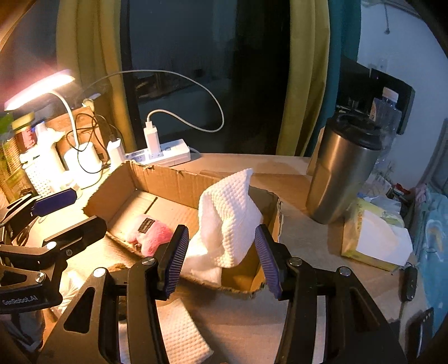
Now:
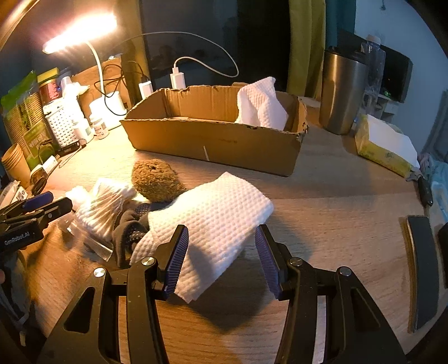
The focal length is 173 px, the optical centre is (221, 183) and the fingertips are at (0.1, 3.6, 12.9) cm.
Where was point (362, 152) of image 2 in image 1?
[346, 254]
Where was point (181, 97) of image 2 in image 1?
[146, 173]
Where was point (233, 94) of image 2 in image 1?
[200, 184]
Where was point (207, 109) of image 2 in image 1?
[174, 192]
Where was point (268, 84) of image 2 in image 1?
[239, 188]
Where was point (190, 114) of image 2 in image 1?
[157, 191]
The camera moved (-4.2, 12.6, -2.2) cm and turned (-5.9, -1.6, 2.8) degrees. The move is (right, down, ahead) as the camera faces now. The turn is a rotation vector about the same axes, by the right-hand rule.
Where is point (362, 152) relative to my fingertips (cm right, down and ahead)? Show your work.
Same point in image 1: (346, 254)
Lens distortion: too large to triangulate
Estimated depth ≈ 21.3 cm
Right of the camera ≈ 23.4 cm
Down from the camera ≈ -5.1 cm
From the fingertips = (right, down, depth) - fingertips = (23.4, -5.1, 21.3) - (0.1, 3.6, 12.9) = (23.3, -8.7, 8.4) cm
Between the fingers? no
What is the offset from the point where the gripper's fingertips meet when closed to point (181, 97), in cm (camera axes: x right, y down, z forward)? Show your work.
Same point in image 1: (146, 173)
Lens distortion: too large to triangulate
Estimated depth ≈ 29.1 cm
Right of the camera ≈ -7.6 cm
Down from the camera ≈ -16.3 cm
From the fingertips = (right, down, depth) - fingertips = (-7.6, -16.3, 29.1) - (0.1, 3.6, 12.9) = (-7.7, -19.9, 16.2) cm
Between the fingers? no
